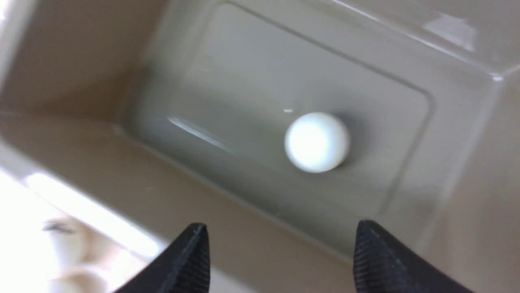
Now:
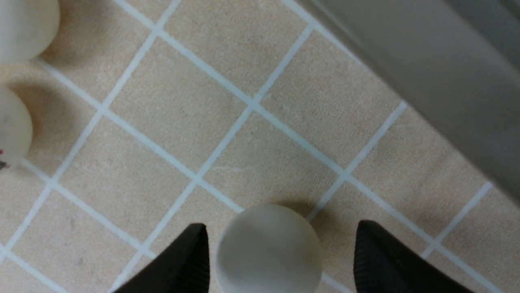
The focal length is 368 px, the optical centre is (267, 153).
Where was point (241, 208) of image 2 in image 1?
out of view
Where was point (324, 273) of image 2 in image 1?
out of view
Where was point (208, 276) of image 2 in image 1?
on the gripper
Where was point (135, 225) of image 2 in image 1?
out of view
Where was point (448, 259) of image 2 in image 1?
out of view
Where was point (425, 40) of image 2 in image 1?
[265, 205]
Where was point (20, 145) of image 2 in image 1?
out of view
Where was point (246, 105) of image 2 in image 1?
hidden
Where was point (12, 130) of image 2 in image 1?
out of view
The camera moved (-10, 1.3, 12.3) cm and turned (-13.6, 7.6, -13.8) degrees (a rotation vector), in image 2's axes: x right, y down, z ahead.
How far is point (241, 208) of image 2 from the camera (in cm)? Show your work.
Match in image 1: out of view, so can't triangulate
Depth by eye: about 15.6 cm
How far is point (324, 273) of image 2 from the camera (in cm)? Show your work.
Match in image 1: out of view, so can't triangulate
Depth by eye: about 15.9 cm
